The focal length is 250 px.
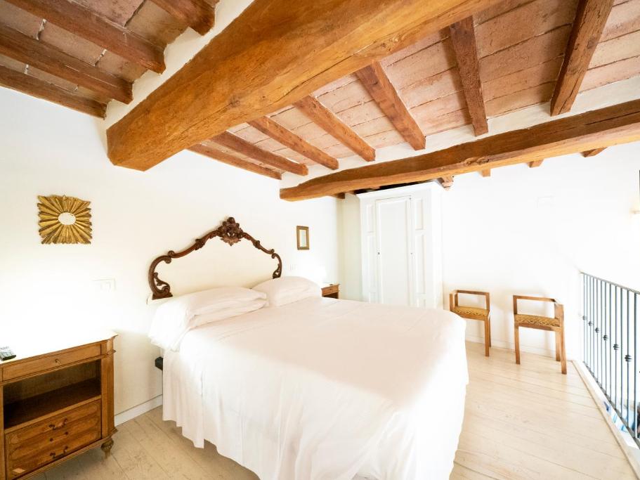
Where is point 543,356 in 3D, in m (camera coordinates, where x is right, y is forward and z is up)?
(2.70, 3.12, -1.42)

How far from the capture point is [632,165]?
279cm

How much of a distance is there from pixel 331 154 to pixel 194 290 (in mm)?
2087

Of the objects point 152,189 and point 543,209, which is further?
point 543,209

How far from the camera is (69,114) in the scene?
1.80m

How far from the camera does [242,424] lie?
4.68ft

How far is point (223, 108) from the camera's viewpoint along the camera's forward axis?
1.25 meters

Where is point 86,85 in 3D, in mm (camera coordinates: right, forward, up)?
(-1465, 1539, 967)

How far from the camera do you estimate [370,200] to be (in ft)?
13.2

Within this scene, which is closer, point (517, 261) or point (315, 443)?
point (315, 443)

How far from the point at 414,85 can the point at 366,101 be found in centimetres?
33

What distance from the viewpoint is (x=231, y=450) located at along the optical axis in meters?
1.46

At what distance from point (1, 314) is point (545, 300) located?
482 centimetres

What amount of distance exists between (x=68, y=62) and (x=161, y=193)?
1065 mm

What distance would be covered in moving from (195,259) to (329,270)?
2411 mm

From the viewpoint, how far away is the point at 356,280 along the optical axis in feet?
15.2

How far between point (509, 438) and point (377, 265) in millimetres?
2432

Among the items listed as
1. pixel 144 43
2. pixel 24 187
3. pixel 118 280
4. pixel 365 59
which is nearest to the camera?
pixel 365 59

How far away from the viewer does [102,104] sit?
6.26 ft

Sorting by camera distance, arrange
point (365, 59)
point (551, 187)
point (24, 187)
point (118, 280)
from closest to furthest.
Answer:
point (365, 59)
point (24, 187)
point (118, 280)
point (551, 187)

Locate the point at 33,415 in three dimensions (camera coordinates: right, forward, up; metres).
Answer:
(-1.62, 1.38, -0.99)

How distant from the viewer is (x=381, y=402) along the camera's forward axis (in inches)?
40.3

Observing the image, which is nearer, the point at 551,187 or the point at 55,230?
the point at 55,230
